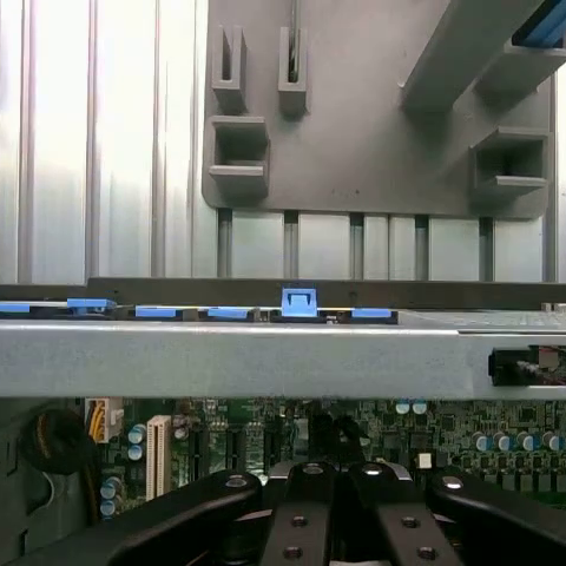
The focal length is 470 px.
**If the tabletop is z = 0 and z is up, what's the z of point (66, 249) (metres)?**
0.000 m

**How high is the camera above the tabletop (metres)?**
0.278 m

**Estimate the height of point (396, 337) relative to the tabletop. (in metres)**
0.169 m

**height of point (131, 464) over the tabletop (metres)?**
0.019 m

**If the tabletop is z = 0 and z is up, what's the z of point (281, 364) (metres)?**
0.169 m

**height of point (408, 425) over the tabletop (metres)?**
0.019 m

